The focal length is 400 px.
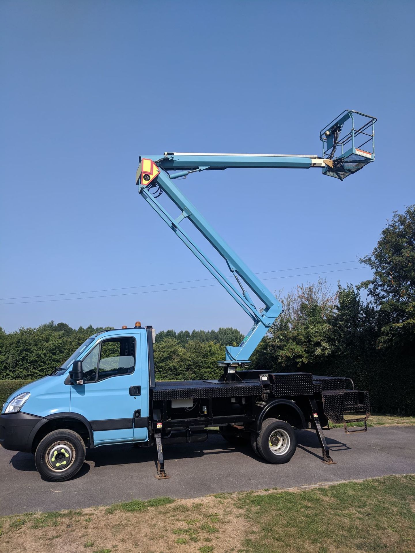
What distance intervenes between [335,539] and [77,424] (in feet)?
15.2

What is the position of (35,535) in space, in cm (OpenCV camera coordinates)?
(-206, 311, 479)

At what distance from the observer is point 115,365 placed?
7664mm

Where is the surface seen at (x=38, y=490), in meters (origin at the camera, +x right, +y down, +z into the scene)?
(-2.69, 3.40, 6.38)

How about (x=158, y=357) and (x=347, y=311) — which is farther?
(x=158, y=357)

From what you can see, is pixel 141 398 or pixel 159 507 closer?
pixel 159 507

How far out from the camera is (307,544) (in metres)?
4.54

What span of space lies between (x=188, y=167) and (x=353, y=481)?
7.50m

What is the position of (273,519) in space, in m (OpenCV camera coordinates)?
(0.85, 3.14, 5.18)

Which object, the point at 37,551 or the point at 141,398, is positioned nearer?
the point at 37,551

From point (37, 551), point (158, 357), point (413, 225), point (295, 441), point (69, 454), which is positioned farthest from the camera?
point (158, 357)

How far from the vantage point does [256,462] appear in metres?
8.01

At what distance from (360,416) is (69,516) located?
6.81 m

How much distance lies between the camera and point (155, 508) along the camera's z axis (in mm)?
5570

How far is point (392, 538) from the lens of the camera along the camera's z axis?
15.4ft

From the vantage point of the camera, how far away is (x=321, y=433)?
8.36 meters

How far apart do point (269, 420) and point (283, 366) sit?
35.1ft

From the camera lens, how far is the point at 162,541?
15.3 ft

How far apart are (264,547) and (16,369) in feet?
70.0

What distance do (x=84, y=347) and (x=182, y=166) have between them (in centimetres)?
493

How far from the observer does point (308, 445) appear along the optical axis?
955 centimetres

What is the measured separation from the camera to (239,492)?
6.24 m

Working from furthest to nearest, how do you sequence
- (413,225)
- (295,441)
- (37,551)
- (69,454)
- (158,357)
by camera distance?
(158,357) > (413,225) > (295,441) > (69,454) > (37,551)
